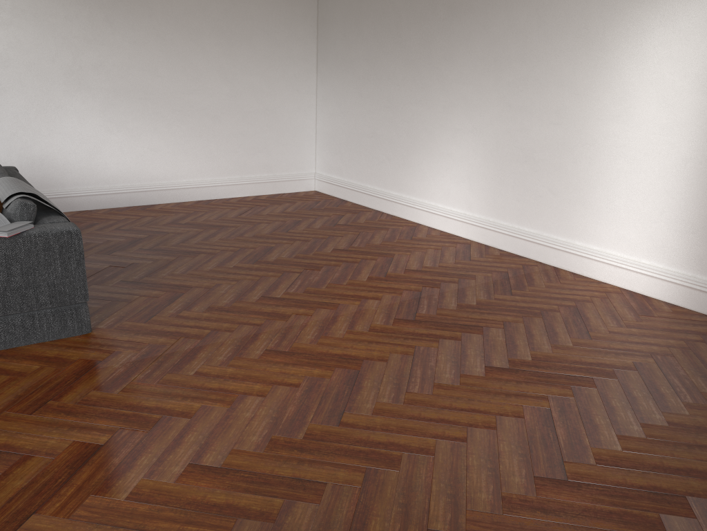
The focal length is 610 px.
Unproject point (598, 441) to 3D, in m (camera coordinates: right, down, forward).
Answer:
(1.10, 0.73, 2.74)

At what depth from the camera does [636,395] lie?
3159 millimetres

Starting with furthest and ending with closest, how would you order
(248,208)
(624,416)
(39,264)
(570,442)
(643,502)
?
(248,208) → (39,264) → (624,416) → (570,442) → (643,502)

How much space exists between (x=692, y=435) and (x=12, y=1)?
21.9ft

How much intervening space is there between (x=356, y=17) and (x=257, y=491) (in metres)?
6.14

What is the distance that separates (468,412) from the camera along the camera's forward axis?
2.94m

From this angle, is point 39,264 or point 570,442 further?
point 39,264

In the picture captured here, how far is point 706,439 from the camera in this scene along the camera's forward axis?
278cm

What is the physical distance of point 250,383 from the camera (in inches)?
124

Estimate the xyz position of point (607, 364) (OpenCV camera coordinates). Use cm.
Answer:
(145, 49, 349)

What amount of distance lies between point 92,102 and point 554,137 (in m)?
4.75

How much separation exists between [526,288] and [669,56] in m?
1.90

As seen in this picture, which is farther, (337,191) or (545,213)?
(337,191)

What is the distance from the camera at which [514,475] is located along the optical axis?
8.14 ft

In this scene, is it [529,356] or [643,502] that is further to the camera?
[529,356]

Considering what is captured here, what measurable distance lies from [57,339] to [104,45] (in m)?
4.14

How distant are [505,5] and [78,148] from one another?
15.0 ft

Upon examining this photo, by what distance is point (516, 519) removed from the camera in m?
2.23

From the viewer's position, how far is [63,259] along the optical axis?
3.46m

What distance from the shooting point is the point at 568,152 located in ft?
16.6

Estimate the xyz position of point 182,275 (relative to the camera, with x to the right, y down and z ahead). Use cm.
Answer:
(-133, -3, 475)

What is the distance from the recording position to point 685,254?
14.4 ft

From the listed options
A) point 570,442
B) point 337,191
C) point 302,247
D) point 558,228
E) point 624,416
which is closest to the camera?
point 570,442
